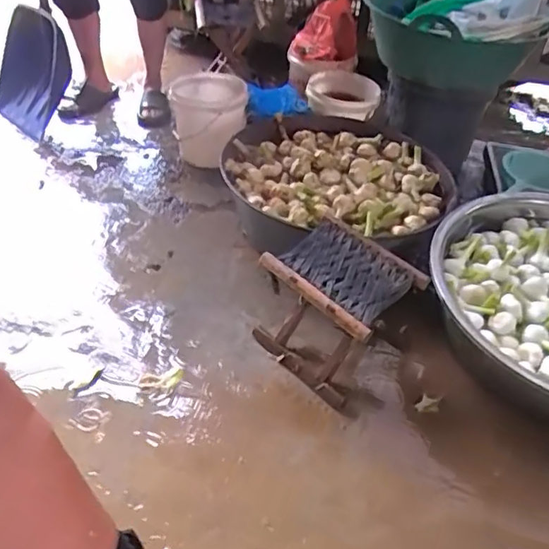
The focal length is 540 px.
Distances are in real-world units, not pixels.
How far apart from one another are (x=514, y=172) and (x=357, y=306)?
723mm

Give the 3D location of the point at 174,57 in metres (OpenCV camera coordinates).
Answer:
(-0.400, -0.865, 2.136)

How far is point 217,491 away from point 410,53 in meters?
1.02

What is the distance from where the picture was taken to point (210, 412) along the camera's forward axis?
3.750 ft

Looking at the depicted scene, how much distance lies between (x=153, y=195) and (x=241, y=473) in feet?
2.91

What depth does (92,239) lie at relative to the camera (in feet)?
4.90

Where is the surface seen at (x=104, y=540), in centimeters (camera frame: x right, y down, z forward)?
(-10.5, 16.5, 33.6)

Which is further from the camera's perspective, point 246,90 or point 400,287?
point 246,90

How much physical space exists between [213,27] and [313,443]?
154.8cm

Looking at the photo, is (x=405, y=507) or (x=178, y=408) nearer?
(x=405, y=507)

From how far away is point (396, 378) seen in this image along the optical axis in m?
1.19

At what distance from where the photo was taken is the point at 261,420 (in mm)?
1140

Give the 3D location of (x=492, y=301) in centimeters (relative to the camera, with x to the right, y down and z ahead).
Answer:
(46.6, 5.8, 114.3)

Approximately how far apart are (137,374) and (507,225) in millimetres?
935

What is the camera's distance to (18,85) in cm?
197.6

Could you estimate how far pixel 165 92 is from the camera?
2.09m

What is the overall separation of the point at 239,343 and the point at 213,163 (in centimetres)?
63.2

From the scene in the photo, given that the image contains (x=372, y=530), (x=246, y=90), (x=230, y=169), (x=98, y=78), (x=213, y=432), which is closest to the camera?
(x=372, y=530)

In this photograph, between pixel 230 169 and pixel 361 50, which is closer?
pixel 230 169

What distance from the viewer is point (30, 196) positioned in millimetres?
1689

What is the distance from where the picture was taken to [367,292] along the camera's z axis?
1062mm

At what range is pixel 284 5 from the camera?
6.588 ft

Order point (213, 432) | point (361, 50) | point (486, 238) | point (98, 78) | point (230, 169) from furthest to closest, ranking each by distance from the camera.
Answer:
point (98, 78)
point (361, 50)
point (230, 169)
point (486, 238)
point (213, 432)
